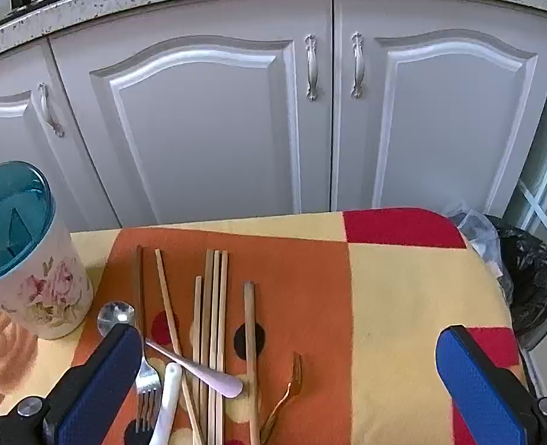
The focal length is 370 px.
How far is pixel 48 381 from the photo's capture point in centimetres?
27.8

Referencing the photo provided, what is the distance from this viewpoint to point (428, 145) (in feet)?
2.076

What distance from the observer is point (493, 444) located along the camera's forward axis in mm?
66

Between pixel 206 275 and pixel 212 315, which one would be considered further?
pixel 206 275

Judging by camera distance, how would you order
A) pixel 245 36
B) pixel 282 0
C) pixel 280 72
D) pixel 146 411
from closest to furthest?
pixel 146 411
pixel 282 0
pixel 245 36
pixel 280 72

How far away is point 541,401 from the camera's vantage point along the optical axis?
0.207 ft

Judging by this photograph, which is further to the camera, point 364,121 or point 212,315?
point 364,121

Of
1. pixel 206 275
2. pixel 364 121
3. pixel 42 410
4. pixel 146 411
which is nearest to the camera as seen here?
pixel 42 410

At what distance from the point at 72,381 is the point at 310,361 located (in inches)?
9.32

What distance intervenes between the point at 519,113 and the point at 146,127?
696mm

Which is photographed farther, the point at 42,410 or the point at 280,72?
the point at 280,72

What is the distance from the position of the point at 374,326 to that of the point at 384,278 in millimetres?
54

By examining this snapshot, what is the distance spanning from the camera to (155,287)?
13.89 inches

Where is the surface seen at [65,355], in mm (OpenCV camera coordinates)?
(-204, 129, 299)

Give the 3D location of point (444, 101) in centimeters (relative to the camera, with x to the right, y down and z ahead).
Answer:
(29.7, -21.2, 56.6)

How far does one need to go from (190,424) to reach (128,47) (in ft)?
1.654

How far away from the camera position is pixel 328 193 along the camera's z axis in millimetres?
708

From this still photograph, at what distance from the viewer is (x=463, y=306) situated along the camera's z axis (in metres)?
0.305

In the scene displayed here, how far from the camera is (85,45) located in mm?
466

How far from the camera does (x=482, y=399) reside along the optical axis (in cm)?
7.6

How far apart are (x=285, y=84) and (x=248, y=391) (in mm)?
446

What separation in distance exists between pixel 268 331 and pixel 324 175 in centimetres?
42.0

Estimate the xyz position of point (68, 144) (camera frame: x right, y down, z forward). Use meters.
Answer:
(-0.378, -0.143, 0.588)
